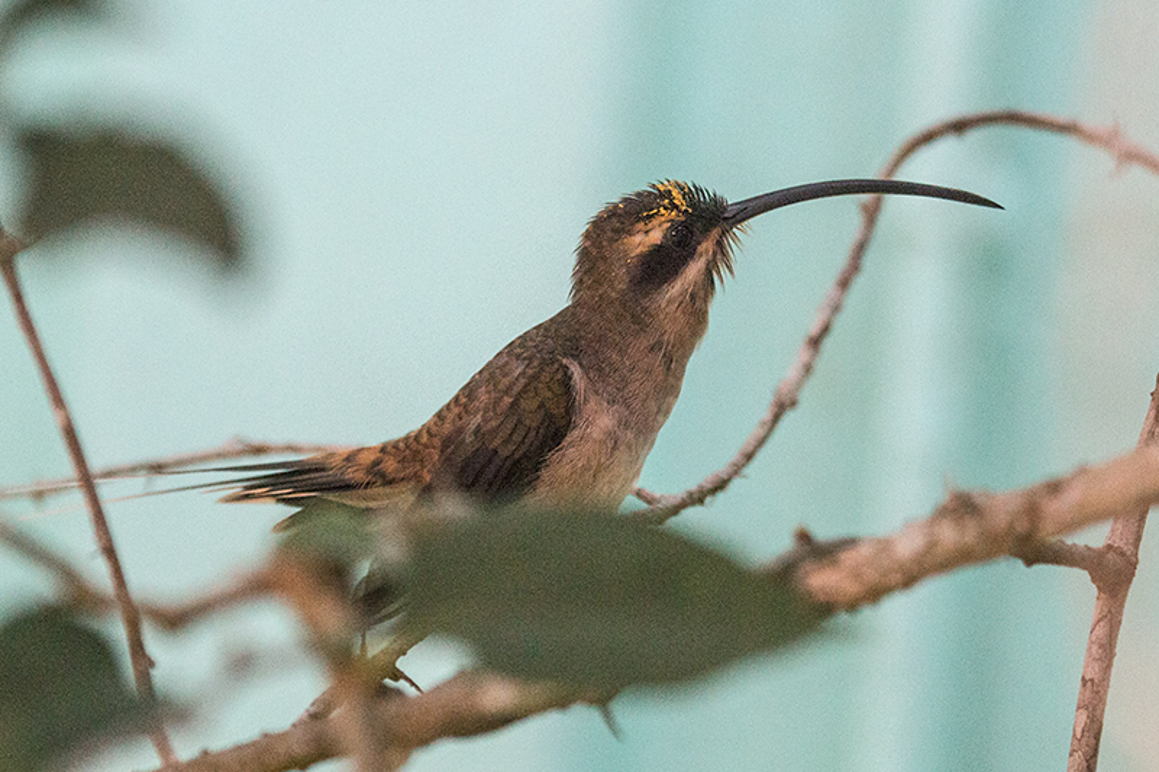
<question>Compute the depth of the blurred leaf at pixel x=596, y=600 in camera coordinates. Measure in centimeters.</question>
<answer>19.9 cm</answer>
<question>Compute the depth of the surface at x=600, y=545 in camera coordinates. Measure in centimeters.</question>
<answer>19.9 cm</answer>
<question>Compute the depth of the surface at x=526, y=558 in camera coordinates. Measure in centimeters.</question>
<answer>19.8 cm</answer>
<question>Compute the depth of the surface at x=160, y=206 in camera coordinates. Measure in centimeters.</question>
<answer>24.5 cm</answer>
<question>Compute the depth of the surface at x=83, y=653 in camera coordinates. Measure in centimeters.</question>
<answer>21.7 cm</answer>
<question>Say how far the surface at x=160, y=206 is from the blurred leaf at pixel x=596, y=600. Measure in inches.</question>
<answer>3.7 in</answer>
